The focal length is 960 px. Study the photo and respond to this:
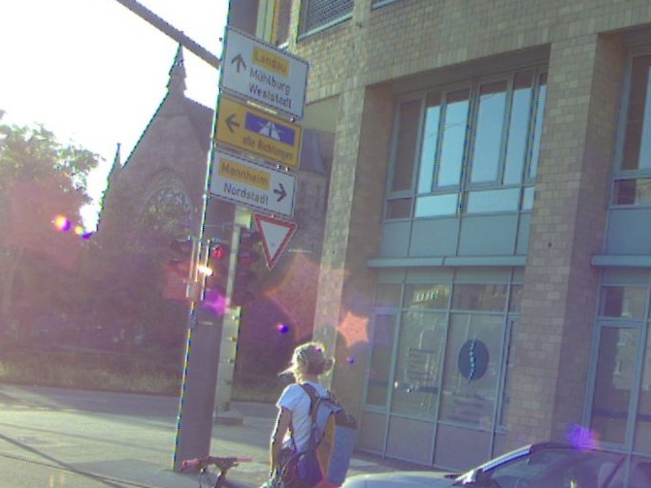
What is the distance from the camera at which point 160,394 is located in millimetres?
36995

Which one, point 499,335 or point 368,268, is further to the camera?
point 368,268

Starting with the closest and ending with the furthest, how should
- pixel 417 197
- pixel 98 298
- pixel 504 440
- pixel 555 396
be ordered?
pixel 555 396 → pixel 504 440 → pixel 417 197 → pixel 98 298

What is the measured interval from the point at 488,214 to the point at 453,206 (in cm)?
78

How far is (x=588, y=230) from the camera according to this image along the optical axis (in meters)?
14.4

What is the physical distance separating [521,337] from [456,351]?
240cm

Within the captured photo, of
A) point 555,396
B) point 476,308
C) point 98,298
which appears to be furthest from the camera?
point 98,298

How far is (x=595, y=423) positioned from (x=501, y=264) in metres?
3.06

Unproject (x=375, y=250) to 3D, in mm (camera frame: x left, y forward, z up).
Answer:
(-1011, 18970, -121)

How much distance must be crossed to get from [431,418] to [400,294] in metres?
2.96

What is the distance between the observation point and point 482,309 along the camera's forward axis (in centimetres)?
1967

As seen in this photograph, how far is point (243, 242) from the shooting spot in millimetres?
23612

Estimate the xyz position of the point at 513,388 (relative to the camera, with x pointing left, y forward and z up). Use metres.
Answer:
(-2.93, 14.53, -2.12)

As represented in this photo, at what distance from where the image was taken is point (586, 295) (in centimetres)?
1433

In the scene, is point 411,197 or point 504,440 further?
point 411,197

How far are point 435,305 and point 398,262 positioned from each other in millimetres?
1650

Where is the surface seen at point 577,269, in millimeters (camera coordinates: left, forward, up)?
(-3793, 14214, -338)

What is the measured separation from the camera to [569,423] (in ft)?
46.3

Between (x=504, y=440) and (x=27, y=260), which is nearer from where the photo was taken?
(x=504, y=440)

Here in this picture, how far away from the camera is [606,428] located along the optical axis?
14.0 metres

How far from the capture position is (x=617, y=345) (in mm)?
14240

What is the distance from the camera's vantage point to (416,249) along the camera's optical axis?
18.1 metres

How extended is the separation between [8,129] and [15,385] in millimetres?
22486
